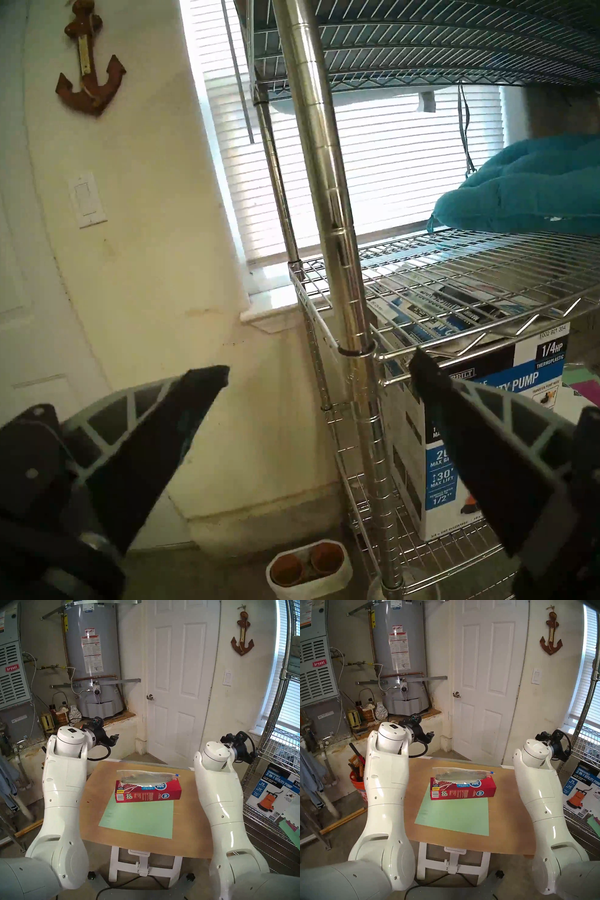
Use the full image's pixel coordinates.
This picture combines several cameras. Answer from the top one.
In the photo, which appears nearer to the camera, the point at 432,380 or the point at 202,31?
the point at 432,380

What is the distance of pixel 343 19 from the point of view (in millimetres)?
321

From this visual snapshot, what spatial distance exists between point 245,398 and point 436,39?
2.848 ft

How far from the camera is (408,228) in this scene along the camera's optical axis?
2.647ft

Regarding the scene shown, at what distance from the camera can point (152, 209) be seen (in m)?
0.626

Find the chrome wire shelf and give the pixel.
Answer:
(336, 208)

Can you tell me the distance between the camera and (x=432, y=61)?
0.471m

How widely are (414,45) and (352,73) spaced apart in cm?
13.2

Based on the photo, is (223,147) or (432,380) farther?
(223,147)

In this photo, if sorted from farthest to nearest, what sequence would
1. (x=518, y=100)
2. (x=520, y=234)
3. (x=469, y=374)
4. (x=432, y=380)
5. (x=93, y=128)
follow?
1. (x=518, y=100)
2. (x=93, y=128)
3. (x=520, y=234)
4. (x=469, y=374)
5. (x=432, y=380)

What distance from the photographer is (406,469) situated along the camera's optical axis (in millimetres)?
381

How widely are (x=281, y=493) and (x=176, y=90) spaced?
112.5cm

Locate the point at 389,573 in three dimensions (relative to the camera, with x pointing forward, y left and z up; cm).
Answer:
(31.4, -10.9, -34.9)

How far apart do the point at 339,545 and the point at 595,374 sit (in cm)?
85.0

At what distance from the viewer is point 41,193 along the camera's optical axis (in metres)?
0.583

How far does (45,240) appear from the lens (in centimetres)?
63.2

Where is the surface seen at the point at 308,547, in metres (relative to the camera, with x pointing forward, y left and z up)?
(0.831, -0.021, -0.776)

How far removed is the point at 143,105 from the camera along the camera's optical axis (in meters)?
0.562
